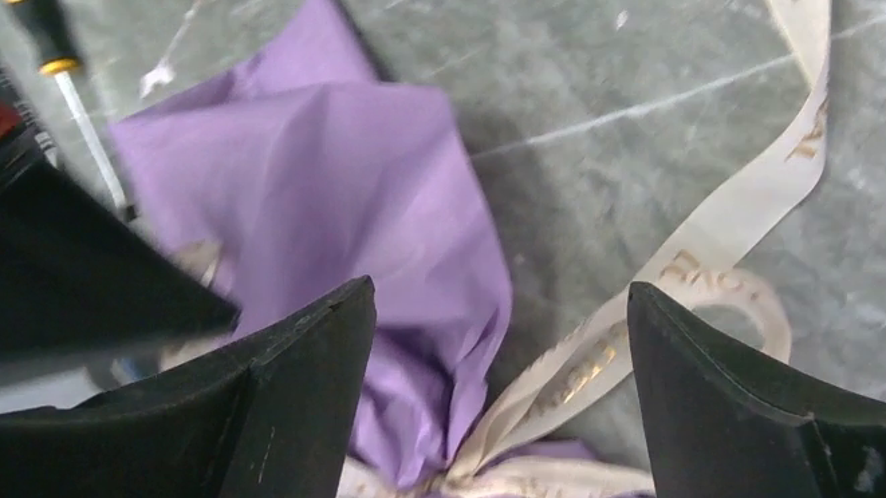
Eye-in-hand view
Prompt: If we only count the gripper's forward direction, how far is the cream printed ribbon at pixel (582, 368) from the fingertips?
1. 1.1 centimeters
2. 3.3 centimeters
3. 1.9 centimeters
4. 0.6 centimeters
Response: 2

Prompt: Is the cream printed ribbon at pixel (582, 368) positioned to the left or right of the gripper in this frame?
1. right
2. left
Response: 1

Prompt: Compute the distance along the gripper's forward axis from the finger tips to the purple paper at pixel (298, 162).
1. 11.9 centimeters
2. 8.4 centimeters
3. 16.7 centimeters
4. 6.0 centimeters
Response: 2

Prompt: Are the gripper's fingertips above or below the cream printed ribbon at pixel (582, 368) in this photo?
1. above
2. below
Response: 1

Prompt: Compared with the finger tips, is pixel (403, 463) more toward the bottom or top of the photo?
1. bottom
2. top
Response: 1

